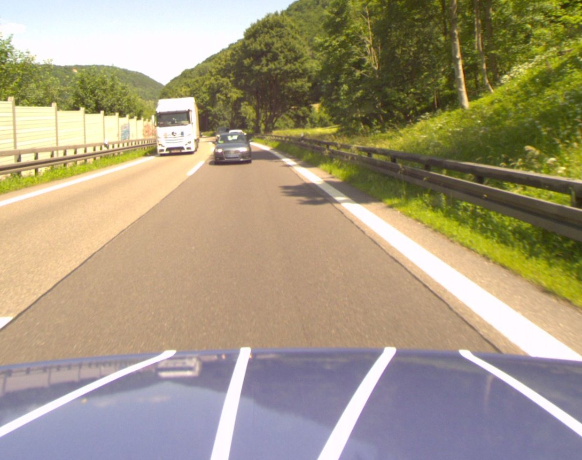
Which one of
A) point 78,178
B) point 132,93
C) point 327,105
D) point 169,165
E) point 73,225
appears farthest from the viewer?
point 327,105

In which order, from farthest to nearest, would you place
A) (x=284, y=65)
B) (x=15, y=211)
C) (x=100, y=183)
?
1. (x=284, y=65)
2. (x=100, y=183)
3. (x=15, y=211)

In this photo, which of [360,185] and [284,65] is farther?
[284,65]

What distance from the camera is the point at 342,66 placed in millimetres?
38016

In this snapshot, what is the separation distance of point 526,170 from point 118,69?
36.7 metres

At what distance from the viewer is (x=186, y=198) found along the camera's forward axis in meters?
10.3

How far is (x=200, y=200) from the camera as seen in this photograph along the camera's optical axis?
32.9ft

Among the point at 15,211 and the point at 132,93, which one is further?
the point at 132,93

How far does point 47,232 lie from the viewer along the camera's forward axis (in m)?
7.30

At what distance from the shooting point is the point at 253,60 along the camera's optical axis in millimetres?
47257

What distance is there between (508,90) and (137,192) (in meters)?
16.6

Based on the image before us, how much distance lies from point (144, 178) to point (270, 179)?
5036 mm

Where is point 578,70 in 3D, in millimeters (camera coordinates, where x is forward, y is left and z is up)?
(12543, -8190, 4606)

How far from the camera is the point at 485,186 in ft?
22.0

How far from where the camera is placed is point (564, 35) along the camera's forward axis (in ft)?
75.5

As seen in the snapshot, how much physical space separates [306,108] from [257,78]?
9871mm

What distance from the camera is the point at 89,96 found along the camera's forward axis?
3339 centimetres

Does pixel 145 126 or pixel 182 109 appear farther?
pixel 145 126

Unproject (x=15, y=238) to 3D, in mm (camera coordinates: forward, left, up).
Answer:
(6909, 4638, -167)

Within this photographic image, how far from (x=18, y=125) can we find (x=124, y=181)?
215 inches

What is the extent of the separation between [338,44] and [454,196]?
106 ft

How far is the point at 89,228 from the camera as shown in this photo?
293 inches

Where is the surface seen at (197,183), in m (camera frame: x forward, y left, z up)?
(13.04, 2.95, 1.40)
